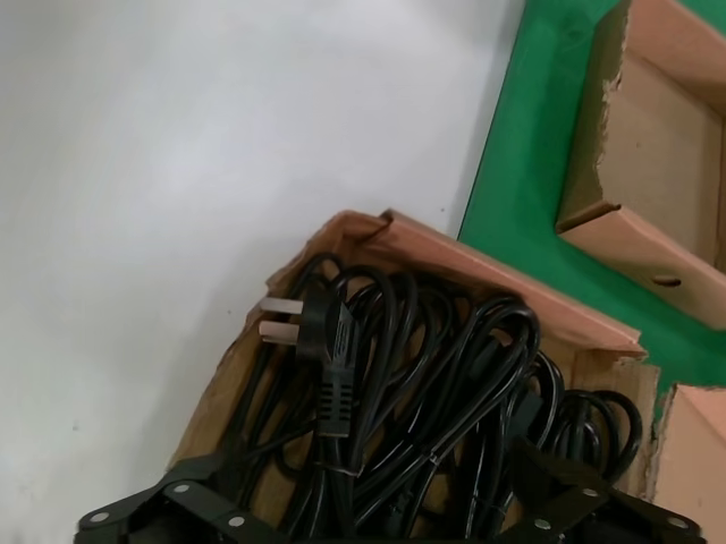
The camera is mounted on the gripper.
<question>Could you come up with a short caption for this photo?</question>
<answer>Box of black power cables</answer>
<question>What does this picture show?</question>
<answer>A cardboard box full of bundled black power cords sits below a gripper, with more cardboard boxes on a green surface to the right and a plain white surface to the left.</answer>
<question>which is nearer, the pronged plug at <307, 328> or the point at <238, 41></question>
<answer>It's the pronged plug at <307, 328>.</answer>
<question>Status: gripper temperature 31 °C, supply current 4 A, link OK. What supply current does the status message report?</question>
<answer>The supply current is reported as 4 A.</answer>
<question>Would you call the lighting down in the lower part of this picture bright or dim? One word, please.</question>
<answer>Dim</answer>
